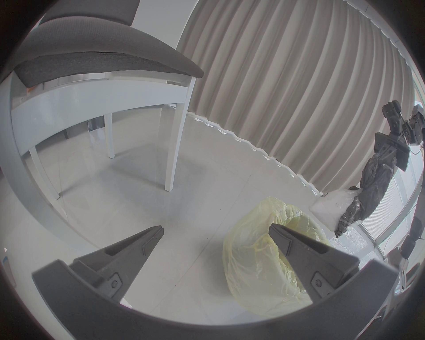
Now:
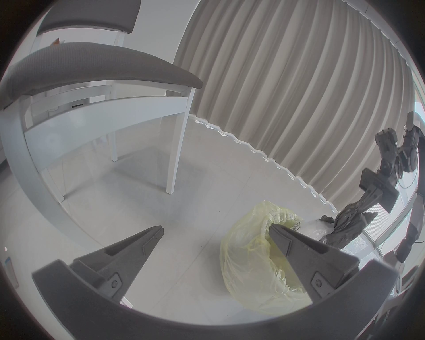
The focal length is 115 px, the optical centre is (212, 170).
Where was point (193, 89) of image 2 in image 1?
[193, 80]
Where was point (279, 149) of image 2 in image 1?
[280, 147]
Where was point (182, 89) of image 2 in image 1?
[182, 79]
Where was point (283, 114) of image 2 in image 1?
[283, 111]
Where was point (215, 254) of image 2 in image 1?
[216, 254]
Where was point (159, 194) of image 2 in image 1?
[157, 192]
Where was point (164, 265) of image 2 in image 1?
[163, 267]
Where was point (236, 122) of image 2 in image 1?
[236, 120]
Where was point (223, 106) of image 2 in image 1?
[223, 103]
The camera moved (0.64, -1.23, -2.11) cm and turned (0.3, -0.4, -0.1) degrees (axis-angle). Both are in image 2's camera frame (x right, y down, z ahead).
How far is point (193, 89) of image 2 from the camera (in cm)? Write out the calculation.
Same point in image 1: (193, 80)
Lens distortion: too large to triangulate
Estimated depth ≈ 26.3 cm
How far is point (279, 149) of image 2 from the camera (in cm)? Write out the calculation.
Same point in image 1: (280, 147)
Lens distortion: too large to triangulate
Estimated depth ≈ 119.7 cm
